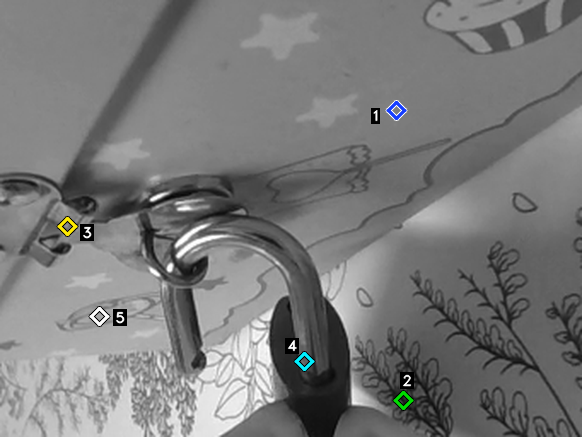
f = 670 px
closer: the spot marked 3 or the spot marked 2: The spot marked 3.
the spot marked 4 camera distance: 96 millimetres.
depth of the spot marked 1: 78 millimetres.
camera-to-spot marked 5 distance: 125 millimetres.
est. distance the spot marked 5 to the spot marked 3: 48 millimetres.
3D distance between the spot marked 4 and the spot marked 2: 24 millimetres.
